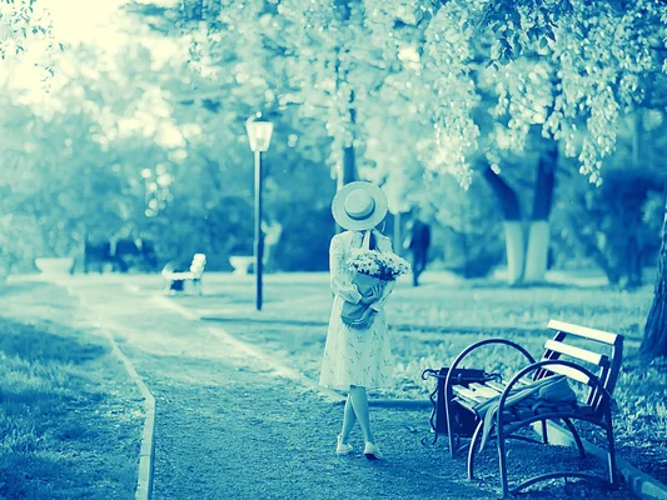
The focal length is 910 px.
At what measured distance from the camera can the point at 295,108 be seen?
19.4 metres

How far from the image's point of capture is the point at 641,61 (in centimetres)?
1079

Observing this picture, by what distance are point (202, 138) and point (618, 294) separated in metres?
22.6

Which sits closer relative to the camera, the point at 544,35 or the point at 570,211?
the point at 544,35

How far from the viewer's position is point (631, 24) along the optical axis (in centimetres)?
1089

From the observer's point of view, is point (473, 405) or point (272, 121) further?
point (272, 121)

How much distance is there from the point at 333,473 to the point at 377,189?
6.74 feet

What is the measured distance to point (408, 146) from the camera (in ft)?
73.3

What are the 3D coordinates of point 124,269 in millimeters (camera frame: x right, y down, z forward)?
(-9355, 868, 40387)

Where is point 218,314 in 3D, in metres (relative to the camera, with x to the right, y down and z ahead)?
(-2.21, 1.24, 17.34)

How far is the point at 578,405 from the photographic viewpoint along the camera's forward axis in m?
5.84

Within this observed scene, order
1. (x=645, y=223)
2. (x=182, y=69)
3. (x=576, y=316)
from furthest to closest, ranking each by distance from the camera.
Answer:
(x=645, y=223) → (x=182, y=69) → (x=576, y=316)

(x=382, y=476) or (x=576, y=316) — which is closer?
(x=382, y=476)

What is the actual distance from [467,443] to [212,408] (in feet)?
8.50

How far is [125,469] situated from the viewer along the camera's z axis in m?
5.98

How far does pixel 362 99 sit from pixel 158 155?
89.8 feet

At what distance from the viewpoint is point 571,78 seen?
11.3 meters

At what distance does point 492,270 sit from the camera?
4030 cm

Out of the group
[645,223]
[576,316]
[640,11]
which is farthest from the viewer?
[645,223]

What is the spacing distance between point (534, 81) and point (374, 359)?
24.6ft

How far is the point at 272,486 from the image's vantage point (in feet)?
19.2

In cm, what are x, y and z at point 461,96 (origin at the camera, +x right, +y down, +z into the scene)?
(162, -194, 1150)

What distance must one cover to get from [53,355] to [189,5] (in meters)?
5.06
